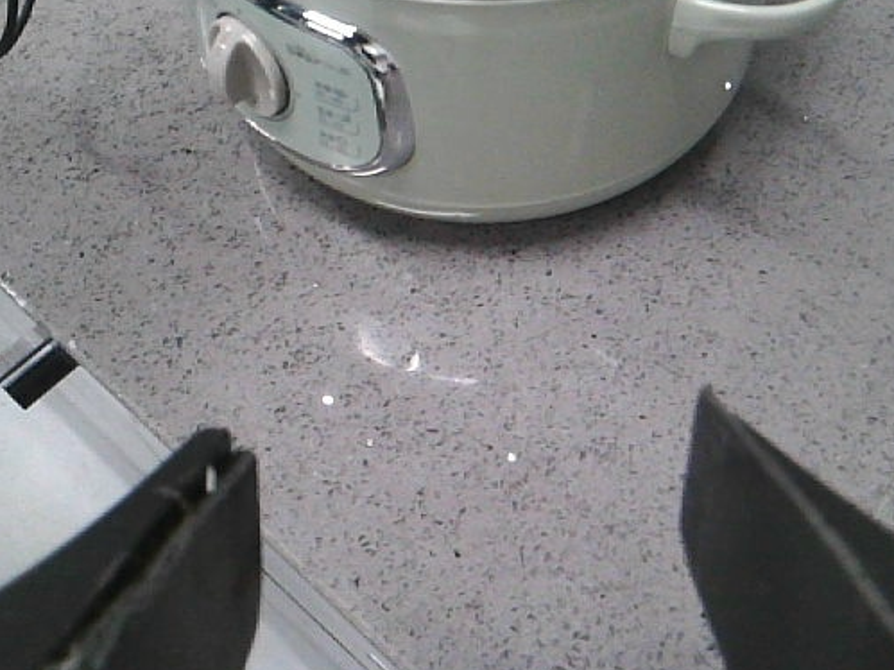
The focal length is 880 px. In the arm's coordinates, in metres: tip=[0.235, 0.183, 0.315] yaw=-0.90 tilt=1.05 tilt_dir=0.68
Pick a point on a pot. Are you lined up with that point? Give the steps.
Pot: pixel (445, 94)
Where the gripper would land if lowered vertically: below the picture
Offset right in the picture ≈ -0.006 m
Offset up in the picture ≈ 0.179 m
Picture right, in the arm's axes = (cos(yaw), sin(yaw)) = (cos(-0.90), sin(-0.90)) = (0.622, -0.783)
Picture up, in the arm's axes = (-sin(yaw), cos(yaw)) = (0.783, 0.622)
Move = offset right * picture right + offset up * picture up = -0.006 * (0.622, -0.783) + 0.179 * (0.783, 0.622) = (0.136, 0.116) m
Goal = tip + move = (0.235, 0.183) + (0.136, 0.116) = (0.371, 0.299) m
Length of the move = sqrt(0.136^2 + 0.116^2) = 0.179 m
Lined up (within 0.02 m)? 0.179 >= 0.02, so no
